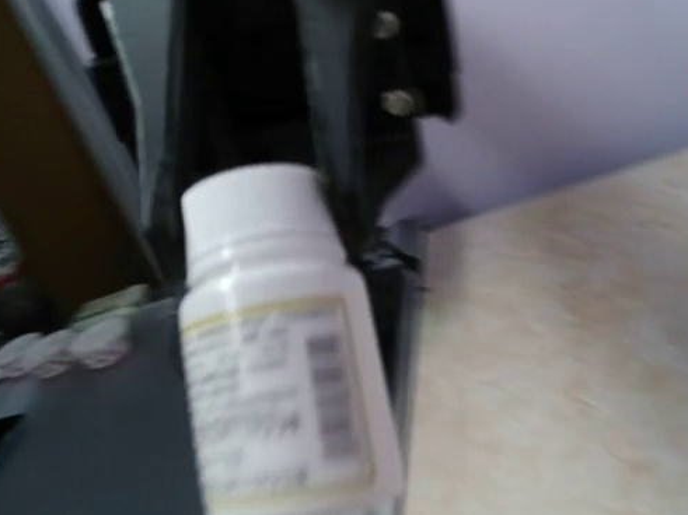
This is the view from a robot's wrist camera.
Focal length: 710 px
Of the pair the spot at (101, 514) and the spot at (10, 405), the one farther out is the spot at (10, 405).
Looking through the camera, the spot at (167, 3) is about 15.6 cm away.
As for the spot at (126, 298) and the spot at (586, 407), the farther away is the spot at (126, 298).
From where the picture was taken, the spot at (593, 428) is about 41.1 cm away.
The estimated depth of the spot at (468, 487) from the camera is 41.2 cm.
